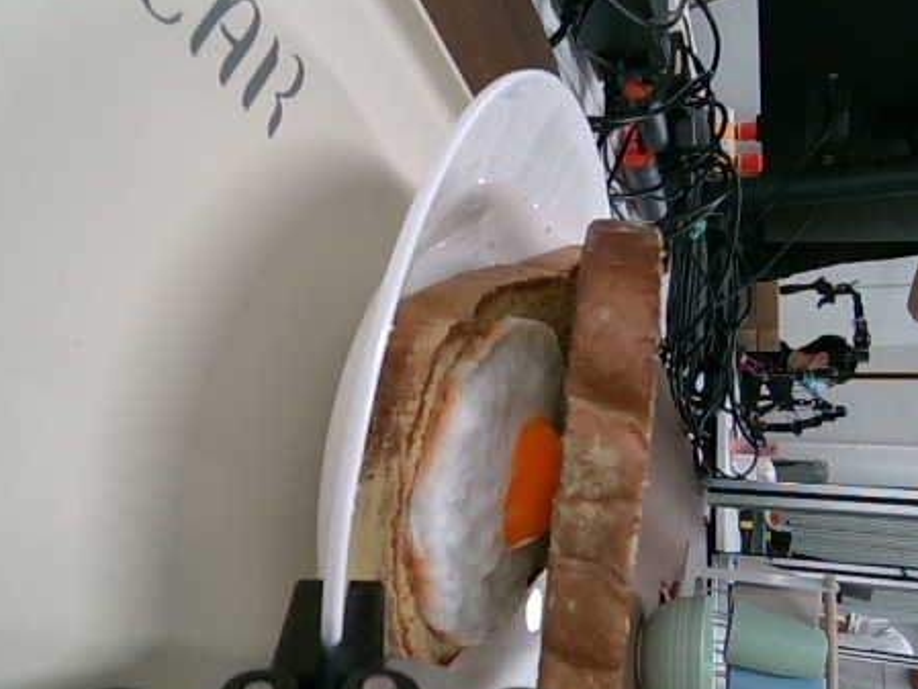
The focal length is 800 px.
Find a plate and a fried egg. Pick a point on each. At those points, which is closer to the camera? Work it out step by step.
Plate: at (514, 191), depth ≈ 22.9 cm
Fried egg: at (491, 456), depth ≈ 18.6 cm
Depths: 18.6 < 22.9
Answer: fried egg
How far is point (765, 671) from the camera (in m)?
0.949
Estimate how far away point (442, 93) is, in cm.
30.3
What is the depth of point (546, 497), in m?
0.190
